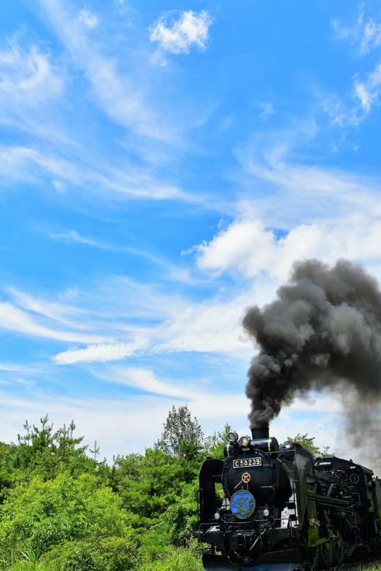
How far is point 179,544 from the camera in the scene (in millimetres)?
22033

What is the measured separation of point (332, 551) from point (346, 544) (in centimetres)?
196

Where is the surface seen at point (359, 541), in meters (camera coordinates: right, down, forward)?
(4.69, 7.13, 14.97)

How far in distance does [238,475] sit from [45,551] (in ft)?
22.5

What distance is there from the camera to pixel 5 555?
14307mm

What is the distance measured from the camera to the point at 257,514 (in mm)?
10490

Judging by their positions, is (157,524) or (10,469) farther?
(10,469)

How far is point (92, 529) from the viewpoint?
1371 cm

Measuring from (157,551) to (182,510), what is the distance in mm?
3155

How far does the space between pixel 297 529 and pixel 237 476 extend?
5.64 feet

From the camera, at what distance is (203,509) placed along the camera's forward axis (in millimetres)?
11666

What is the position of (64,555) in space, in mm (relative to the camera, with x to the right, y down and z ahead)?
(-2946, 6309, 12538)

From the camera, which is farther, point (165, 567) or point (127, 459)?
point (127, 459)

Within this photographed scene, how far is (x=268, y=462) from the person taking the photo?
1080 cm

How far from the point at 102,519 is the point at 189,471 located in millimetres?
14832

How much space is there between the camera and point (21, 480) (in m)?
30.8

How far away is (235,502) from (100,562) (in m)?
4.21

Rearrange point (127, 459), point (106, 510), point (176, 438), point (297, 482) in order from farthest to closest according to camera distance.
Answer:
1. point (176, 438)
2. point (127, 459)
3. point (106, 510)
4. point (297, 482)

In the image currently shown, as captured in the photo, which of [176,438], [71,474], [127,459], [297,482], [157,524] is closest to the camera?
[297,482]

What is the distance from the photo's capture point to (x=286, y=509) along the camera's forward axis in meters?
10.3

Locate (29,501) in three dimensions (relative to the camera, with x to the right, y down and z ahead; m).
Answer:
(-6.72, 9.00, 22.29)

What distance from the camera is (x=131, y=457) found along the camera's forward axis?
44571 mm
